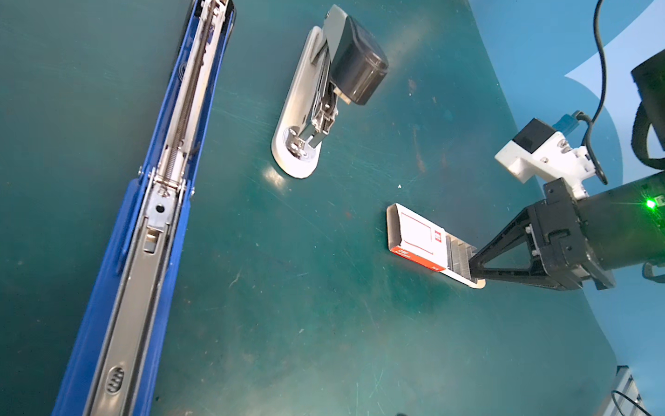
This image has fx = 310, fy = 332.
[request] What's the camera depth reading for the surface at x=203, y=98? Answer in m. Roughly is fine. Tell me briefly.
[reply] 0.18 m.
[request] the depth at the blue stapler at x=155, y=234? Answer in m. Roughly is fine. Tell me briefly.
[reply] The camera is 0.13 m from the blue stapler at x=155, y=234.
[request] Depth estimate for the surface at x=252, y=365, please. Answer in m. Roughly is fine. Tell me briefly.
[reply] 0.16 m or so.
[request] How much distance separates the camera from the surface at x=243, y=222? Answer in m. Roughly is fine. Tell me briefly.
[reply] Around 0.19 m.
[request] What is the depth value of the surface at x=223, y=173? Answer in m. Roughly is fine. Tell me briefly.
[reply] The surface at x=223, y=173 sits about 0.20 m away.
